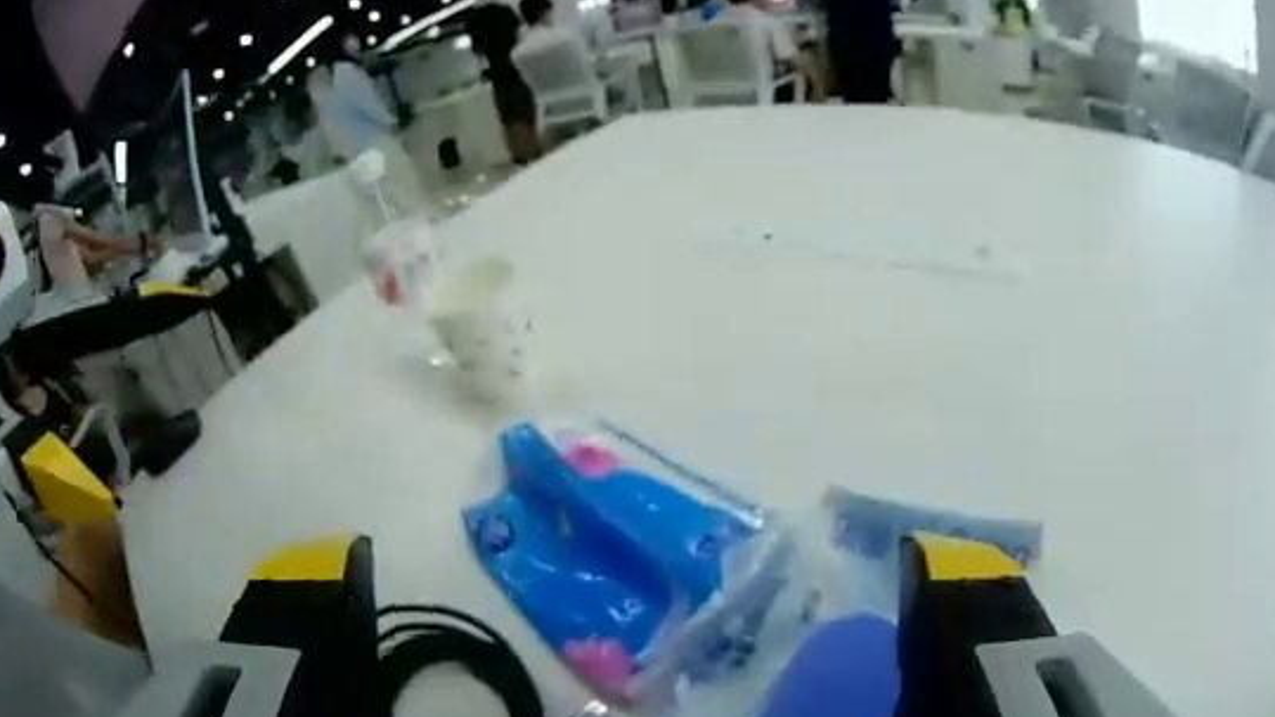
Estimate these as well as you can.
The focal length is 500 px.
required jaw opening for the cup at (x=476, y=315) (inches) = 2
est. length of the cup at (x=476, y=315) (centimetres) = 10
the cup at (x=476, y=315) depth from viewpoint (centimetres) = 29
